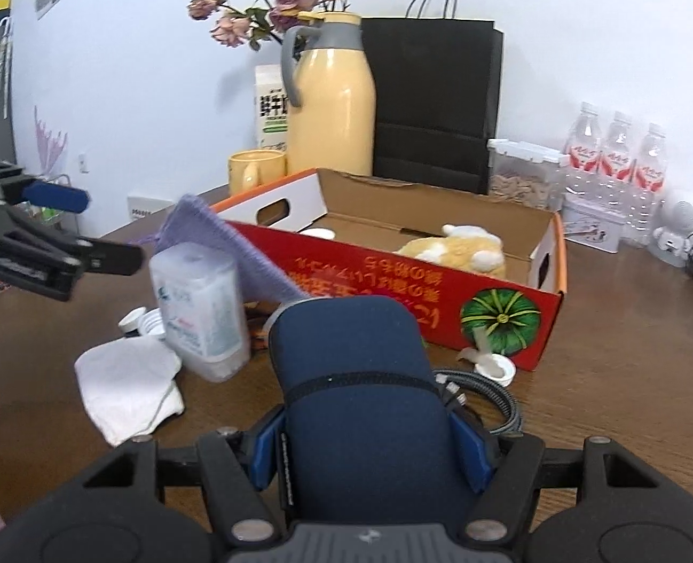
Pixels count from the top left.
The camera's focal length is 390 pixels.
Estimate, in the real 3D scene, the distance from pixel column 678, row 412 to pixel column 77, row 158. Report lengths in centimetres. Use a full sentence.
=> distance from pixel column 678, row 412 to pixel column 77, row 158 is roughly 203.2 centimetres
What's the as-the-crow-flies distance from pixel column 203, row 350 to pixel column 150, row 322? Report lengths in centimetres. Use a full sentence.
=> The segment joining pixel column 203, row 350 and pixel column 150, row 322 has a length of 8.5 centimetres.
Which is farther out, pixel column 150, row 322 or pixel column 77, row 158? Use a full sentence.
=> From the camera's viewpoint, the farther of pixel column 150, row 322 and pixel column 77, row 158 is pixel column 77, row 158.
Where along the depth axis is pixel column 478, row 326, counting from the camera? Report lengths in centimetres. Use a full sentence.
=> Pixel column 478, row 326 lies at roughly 28.1 centimetres from the camera.
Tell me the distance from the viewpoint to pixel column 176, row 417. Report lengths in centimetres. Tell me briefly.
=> Pixel column 176, row 417 is at a depth of 23.3 centimetres.
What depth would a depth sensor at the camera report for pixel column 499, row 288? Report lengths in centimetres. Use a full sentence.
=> In camera coordinates, pixel column 499, row 288 has a depth of 26.2 centimetres.
